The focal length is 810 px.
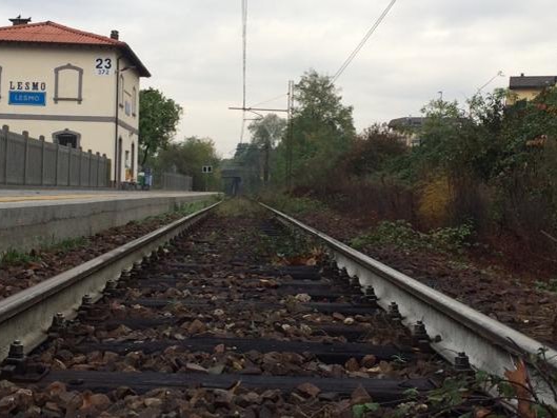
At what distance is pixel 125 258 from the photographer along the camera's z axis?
8.64 m

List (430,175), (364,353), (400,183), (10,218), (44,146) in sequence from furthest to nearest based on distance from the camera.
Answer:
1. (44,146)
2. (400,183)
3. (430,175)
4. (10,218)
5. (364,353)

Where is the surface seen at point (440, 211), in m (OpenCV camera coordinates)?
(2.94, 0.04, 14.76)

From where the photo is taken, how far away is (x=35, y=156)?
24.1m

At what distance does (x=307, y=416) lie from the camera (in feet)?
11.1

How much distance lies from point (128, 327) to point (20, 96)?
44.7m

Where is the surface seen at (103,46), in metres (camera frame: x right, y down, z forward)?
(-10.34, -9.59, 47.78)

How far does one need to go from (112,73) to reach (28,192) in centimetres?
2938

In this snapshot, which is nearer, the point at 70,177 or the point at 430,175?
the point at 430,175

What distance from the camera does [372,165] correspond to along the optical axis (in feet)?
97.2

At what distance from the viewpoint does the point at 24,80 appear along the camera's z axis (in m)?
47.5

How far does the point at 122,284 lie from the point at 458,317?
12.5 feet

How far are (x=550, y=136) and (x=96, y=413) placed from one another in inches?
408

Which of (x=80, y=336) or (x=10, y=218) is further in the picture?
(x=10, y=218)

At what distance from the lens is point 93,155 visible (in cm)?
3529

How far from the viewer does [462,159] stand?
16.6 meters

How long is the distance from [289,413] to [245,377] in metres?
0.58

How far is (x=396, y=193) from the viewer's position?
757 inches

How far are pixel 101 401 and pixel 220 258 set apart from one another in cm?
745

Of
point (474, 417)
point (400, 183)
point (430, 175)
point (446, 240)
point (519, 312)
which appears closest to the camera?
point (474, 417)

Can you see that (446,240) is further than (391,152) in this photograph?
No

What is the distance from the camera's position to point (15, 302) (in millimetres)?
4427

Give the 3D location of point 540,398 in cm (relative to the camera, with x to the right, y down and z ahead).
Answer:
(107, 77, 333)
